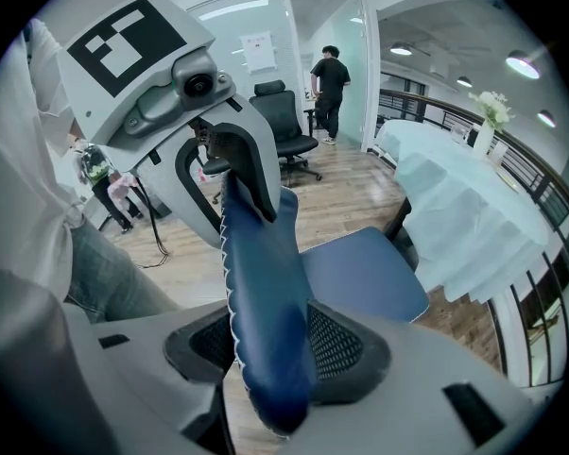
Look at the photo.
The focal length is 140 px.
### So how far away from us is the spot at pixel [329, 111] in this picture? Give it in inches. Roughly is fine.
approx. 71 inches

### What distance is the spot at pixel [213, 103] from the camera at? Give it in inches. Roughly is fine.
approx. 4 inches

### Give me the depth of the spot at pixel [161, 286]. Give it in inches. Roughly is fine.
approx. 36 inches

### Is the spot at pixel [397, 137] farther from the camera than the spot at pixel [300, 126]?
no

### Taking depth into account, what's the distance between the spot at pixel [397, 137] and the spot at pixel [213, 103]? Give it in inches. Roughly is fine.
approx. 24 inches

